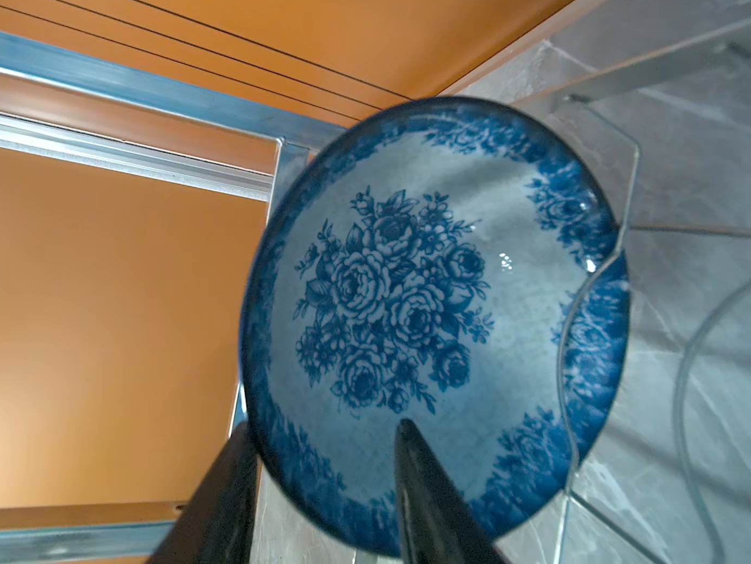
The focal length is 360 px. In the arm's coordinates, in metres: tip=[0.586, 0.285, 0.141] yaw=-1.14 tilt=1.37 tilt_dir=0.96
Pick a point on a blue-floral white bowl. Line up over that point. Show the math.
Blue-floral white bowl: pixel (436, 236)
Spot straight below the gripper: (329, 439)
Error right in the image ≈ 0.017 m
Error up in the image ≈ 0.055 m
Image right, in the arm's axes = (cos(yaw), sin(yaw)) = (cos(-1.14), sin(-1.14)) = (0.418, -0.909)
Image up, in the arm's axes = (-sin(yaw), cos(yaw)) = (0.909, 0.418)
Move = error right * image right + error up * image up = 0.017 * (0.418, -0.909) + 0.055 * (0.909, 0.418) = (0.057, 0.008) m
Target = tip + move = (0.586, 0.285) + (0.057, 0.008) = (0.643, 0.293) m
Distance to move = sqrt(0.057^2 + 0.008^2) = 0.058 m
Lined up already (within 0.02 m)? 0.058 >= 0.02, so no
